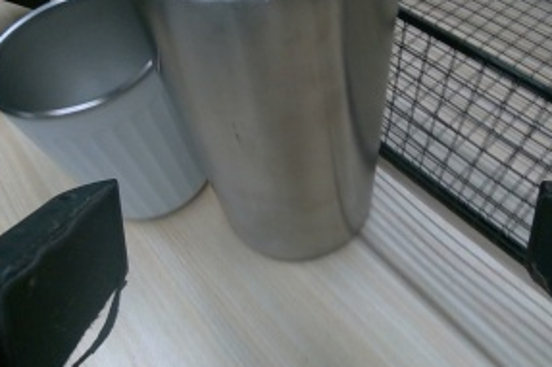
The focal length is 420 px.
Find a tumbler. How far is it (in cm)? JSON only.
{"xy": [285, 98], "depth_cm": 13.1}
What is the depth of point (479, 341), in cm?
19.6
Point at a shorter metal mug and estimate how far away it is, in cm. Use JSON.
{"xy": [87, 118], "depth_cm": 16.8}
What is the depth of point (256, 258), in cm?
22.9
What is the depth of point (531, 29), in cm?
30.8
